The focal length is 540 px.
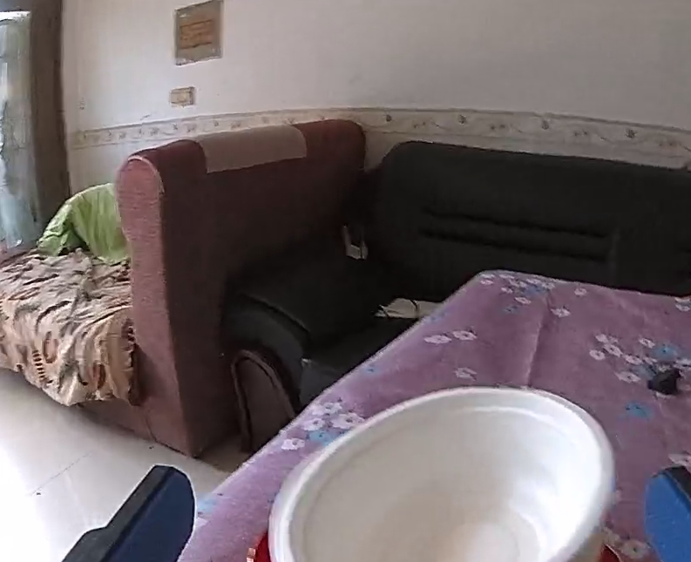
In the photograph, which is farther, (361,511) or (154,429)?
(154,429)

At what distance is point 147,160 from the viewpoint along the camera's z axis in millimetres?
1227

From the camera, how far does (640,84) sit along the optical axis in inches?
58.24

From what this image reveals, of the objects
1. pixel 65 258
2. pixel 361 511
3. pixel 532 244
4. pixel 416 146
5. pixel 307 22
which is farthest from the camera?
pixel 65 258

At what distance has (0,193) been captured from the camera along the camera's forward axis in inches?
102.67

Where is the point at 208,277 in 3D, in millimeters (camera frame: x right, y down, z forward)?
(-375, -12, 1435)

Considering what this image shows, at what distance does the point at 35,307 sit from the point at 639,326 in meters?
1.95

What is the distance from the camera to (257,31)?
214.1cm

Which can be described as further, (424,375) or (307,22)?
(307,22)

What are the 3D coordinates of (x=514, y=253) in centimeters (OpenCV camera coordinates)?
(50.5, -8.4, 155.3)

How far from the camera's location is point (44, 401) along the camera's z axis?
1.87 meters

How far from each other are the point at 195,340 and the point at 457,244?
831mm

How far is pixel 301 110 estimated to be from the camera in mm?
2148

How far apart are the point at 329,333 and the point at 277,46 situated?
1.35m

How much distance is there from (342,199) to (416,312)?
53.5cm

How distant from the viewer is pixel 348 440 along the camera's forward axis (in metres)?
0.28

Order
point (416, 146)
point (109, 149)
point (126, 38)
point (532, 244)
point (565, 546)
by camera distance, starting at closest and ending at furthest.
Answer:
1. point (565, 546)
2. point (532, 244)
3. point (416, 146)
4. point (126, 38)
5. point (109, 149)

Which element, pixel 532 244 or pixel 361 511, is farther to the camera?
pixel 532 244

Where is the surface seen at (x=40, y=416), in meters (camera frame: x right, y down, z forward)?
(-1.191, 0.492, 1.777)

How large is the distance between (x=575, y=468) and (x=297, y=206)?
5.012ft

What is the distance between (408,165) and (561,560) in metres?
1.68

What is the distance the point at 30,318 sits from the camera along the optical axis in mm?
1761

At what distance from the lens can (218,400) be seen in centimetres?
156.1
